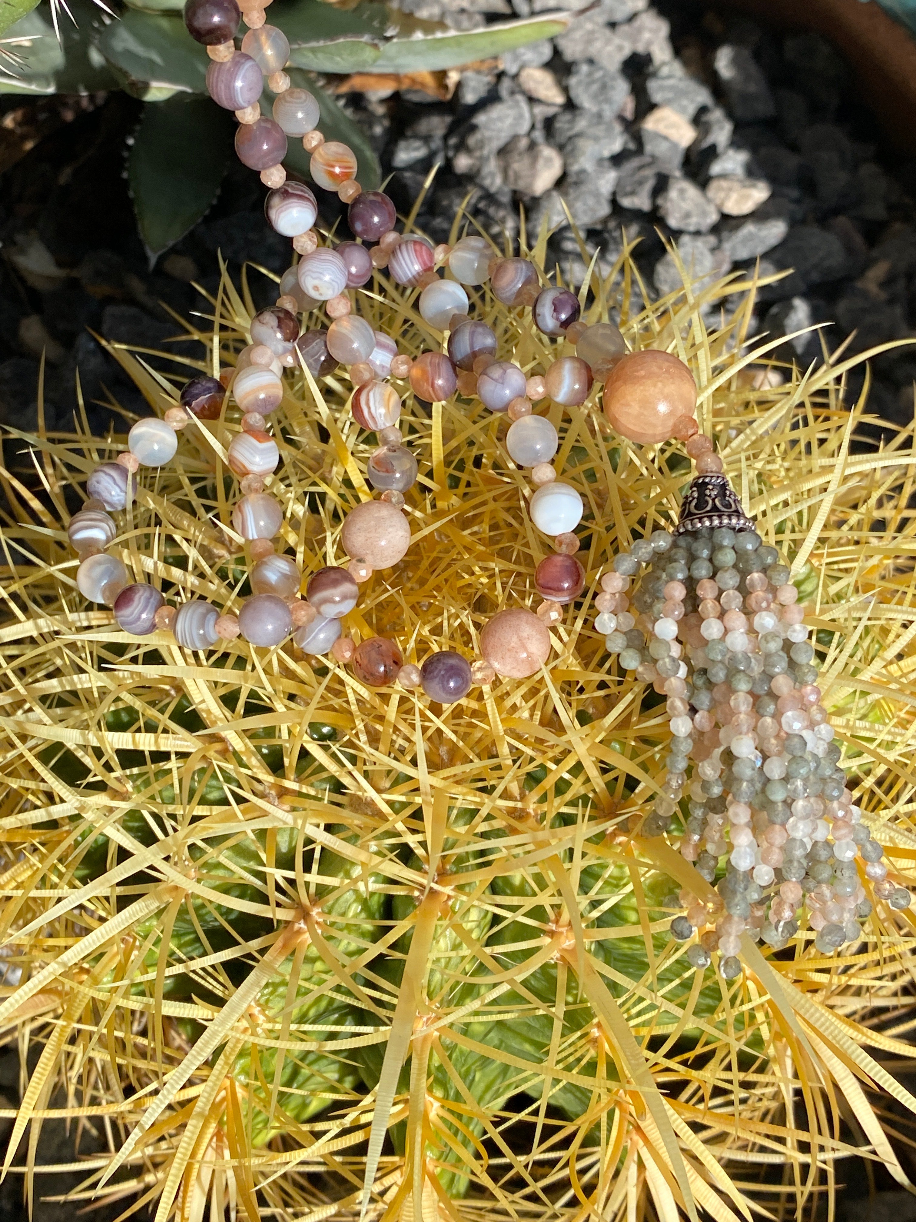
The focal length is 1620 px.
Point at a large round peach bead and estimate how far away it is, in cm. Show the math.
Pixel: (649, 395)
Edge pixels: (619, 433), (677, 358)
Size in the image = √((677 - 619)² + (433 - 358)²) = 95 px
Physical size ≈ 1.4 cm
Depth = focal length × physical size / size in the image = 1620 × 1.4 / 95 = 23.9 cm
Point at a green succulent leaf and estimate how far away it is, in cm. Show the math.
Pixel: (176, 168)
Edge pixels: (150, 262), (197, 98)
Size in the image = √((197 - 150)² + (262 - 98)²) = 171 px
Physical size ≈ 3.5 cm
Depth = focal length × physical size / size in the image = 1620 × 3.5 / 171 = 33.2 cm
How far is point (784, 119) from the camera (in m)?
0.384
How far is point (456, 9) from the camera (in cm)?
38.7
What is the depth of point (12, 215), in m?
0.370
